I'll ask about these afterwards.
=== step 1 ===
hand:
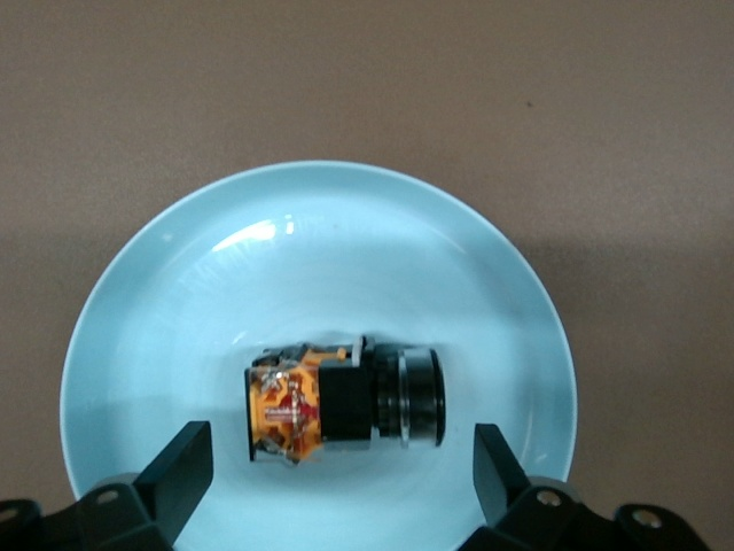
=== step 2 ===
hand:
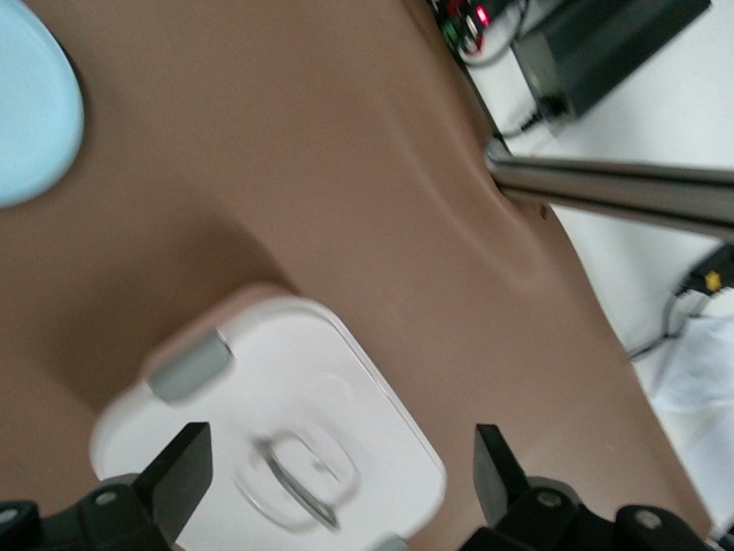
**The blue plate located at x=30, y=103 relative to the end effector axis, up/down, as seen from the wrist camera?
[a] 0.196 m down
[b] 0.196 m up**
b

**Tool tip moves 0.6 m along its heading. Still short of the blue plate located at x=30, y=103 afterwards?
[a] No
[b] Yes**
a

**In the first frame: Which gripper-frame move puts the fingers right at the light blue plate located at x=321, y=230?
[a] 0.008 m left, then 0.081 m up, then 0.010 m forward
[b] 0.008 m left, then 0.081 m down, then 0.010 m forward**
a

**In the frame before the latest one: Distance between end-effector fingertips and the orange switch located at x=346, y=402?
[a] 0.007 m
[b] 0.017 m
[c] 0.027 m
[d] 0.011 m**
c

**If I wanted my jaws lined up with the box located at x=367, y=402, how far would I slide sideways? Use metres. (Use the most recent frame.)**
0.007 m right

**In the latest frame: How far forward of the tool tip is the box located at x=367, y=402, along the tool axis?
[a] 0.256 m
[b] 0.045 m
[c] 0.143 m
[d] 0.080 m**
a

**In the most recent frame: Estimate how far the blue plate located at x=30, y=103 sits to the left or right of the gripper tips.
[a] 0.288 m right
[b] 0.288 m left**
b

